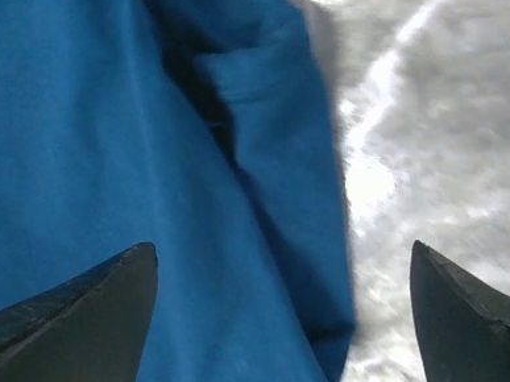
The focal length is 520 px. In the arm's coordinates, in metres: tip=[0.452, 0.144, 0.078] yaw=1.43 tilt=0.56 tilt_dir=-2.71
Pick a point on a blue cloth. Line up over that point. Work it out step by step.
Blue cloth: at (70, 109)
Going straight down, the gripper lands at: (332, 185)
Offset right in the picture ~ -0.088 m
Offset up in the picture ~ 0.030 m
Picture right, in the arm's axes = (cos(yaw), sin(yaw)) = (cos(1.43), sin(1.43)) = (0.140, 0.990)
Picture up, in the arm's axes = (-sin(yaw), cos(yaw)) = (-0.990, 0.140)
Move = offset right * picture right + offset up * picture up = -0.088 * (0.140, 0.990) + 0.030 * (-0.990, 0.140) = (-0.042, -0.083) m
Goal = tip + move = (0.452, 0.144) + (-0.042, -0.083) = (0.410, 0.061) m
Length of the move = sqrt((-0.042)**2 + (-0.083)**2) = 0.093 m
Already lined up (within 0.02 m)? 0.093 >= 0.02, so no
